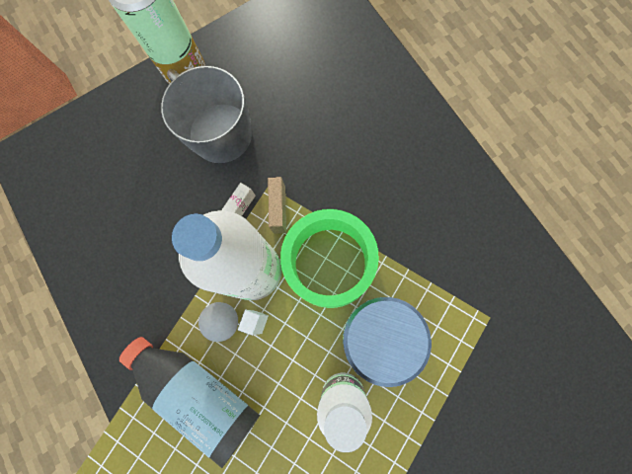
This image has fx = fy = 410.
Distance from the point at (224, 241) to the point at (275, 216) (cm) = 13.9
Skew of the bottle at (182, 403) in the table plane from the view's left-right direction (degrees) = 36
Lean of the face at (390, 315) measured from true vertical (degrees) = 90
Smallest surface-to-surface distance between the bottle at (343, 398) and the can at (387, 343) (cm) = 0.5
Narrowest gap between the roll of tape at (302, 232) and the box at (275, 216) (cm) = 1.2
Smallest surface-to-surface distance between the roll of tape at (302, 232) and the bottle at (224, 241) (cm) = 0.5
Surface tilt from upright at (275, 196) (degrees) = 90
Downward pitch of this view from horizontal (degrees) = 78
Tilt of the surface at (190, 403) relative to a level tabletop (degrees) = 12
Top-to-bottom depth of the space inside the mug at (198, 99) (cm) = 6.4
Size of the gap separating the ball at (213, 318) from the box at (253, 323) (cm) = 0.9
